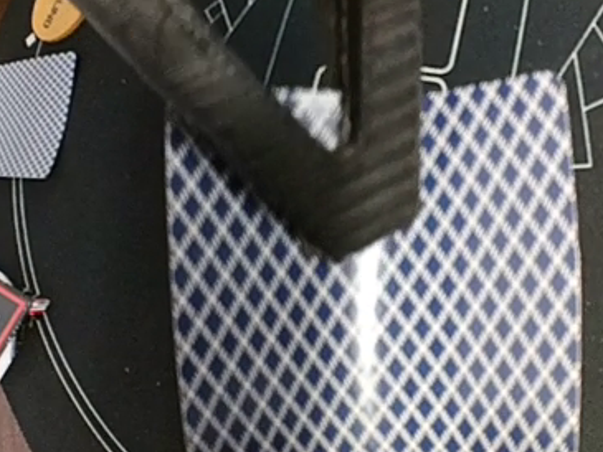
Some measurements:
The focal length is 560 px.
(1) Estimate, in the real 3D scene, the distance from the spot at (403, 449) to the spot at (593, 78). [m]
Solution: approximately 0.131 m
(2) The spot at (562, 404) is how far from the camera in m?
Solution: approximately 0.065 m
(3) Is the spot at (157, 413) farther from the camera than the spot at (403, 449), or is it the other way around?
Solution: the spot at (157, 413)
(4) The spot at (564, 226) and the spot at (593, 78): how much farther off is the second one in m?
Solution: approximately 0.080 m
(5) Depth of the spot at (536, 89) from the viewer in m?
Solution: approximately 0.068 m
(6) I want to know how far the spot at (519, 119) is from the camera. [m]
Solution: approximately 0.069 m
(7) From the spot at (564, 226), how far is the spot at (157, 413) in m?
Solution: approximately 0.176 m
